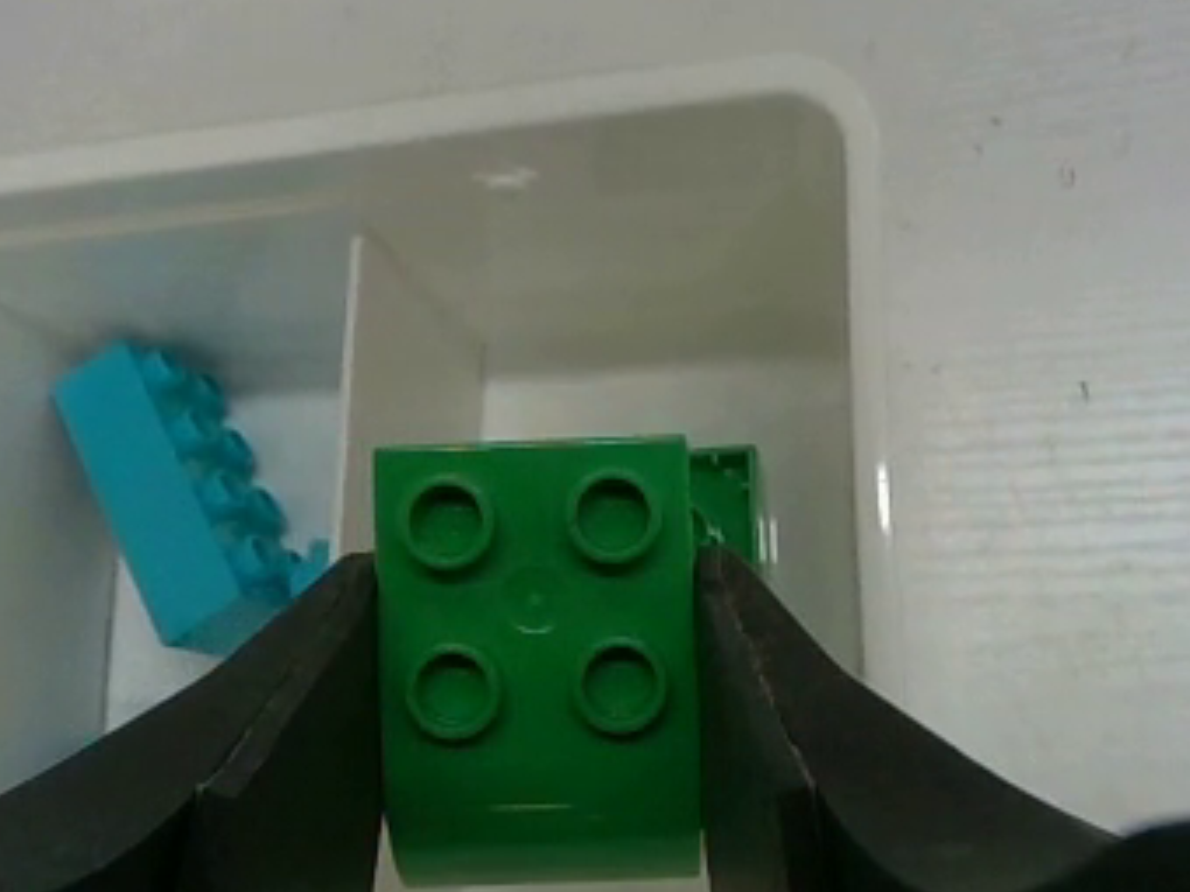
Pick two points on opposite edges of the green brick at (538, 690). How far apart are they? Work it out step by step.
Actual span ≈ 4.2 cm
Edge pixels: (529, 446), (546, 879)
Span in pixels = √((546 - 529)² + (879 - 446)²) = 433 px
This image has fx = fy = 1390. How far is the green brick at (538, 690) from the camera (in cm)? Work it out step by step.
Distance from the camera = focal length · actual span / span in pixels = 1390 · 4.2 / 433 = 13.5 cm
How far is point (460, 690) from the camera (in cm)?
13.3
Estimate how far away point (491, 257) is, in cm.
24.7
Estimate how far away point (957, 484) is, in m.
0.267
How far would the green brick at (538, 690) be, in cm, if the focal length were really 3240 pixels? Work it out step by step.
Distance from the camera = focal length · actual span / span in pixels = 3240 · 4.2 / 433 = 31.4 cm
